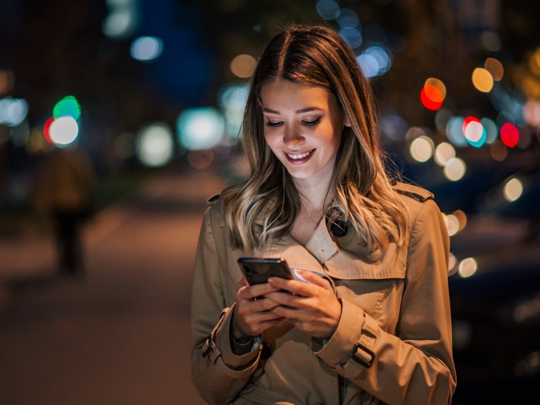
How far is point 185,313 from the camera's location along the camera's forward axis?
458 inches

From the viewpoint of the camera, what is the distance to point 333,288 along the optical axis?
254cm

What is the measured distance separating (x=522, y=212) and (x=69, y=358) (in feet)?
17.2

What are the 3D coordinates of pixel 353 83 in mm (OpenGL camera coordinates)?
(254, 361, -2734)

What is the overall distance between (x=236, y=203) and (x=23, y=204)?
93.4ft

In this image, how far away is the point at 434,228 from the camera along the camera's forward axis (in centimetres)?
262

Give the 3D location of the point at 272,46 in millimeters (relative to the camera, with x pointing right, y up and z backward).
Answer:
(7, 476, -2735)

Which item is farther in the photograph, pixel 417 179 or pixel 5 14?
pixel 5 14

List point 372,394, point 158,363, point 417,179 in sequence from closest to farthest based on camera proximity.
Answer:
point 372,394, point 158,363, point 417,179

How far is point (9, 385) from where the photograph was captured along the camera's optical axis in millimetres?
7842

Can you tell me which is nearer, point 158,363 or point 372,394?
point 372,394

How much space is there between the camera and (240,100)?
121 inches

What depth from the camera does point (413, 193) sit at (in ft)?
8.85

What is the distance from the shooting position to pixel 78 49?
39.0m

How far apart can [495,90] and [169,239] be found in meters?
16.9

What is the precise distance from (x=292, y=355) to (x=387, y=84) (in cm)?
2522

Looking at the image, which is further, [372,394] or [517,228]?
[517,228]

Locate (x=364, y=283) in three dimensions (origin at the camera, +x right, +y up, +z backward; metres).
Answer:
(0.27, -0.23, -2.56)

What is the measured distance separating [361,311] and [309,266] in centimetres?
23

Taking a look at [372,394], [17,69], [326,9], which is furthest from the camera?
[17,69]

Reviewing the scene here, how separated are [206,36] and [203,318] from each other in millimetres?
23974

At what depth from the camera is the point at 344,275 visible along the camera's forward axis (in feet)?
8.43

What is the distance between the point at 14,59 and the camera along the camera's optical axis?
31456mm
